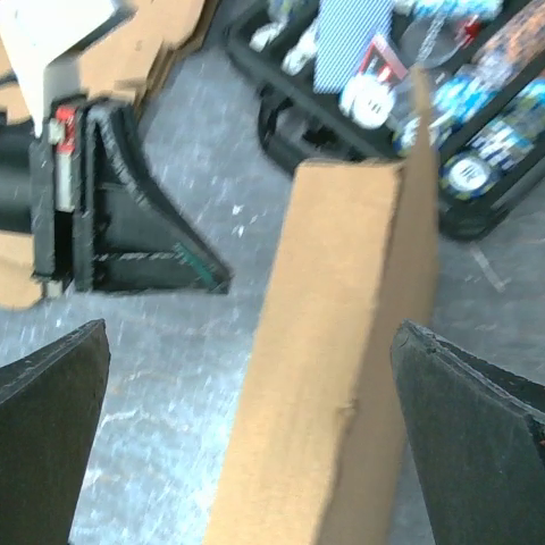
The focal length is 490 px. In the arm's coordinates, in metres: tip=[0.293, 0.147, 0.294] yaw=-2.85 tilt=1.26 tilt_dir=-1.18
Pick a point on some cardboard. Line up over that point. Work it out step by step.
Cardboard: at (311, 466)
Going straight down, the gripper lands at: (314, 378)
Gap right in the picture ≈ -0.003 m
Gap up in the picture ≈ -0.040 m
Picture right, in the arm's axes = (cos(yaw), sin(yaw)) = (cos(-2.85), sin(-2.85)) = (-0.958, -0.287)
Picture up, in the arm's axes = (-sin(yaw), cos(yaw)) = (0.287, -0.958)
Move = gap right · picture right + gap up · picture up = -0.003 · (-0.958, -0.287) + (-0.040) · (0.287, -0.958) = (-0.009, 0.039) m
Goal = tip + move = (0.293, 0.147) + (-0.009, 0.039) = (0.284, 0.186) m
Length of the move = √((-0.009)² + 0.039²) = 0.040 m
Lined up before the move (within 0.02 m)? 0.040 ≥ 0.02, so no
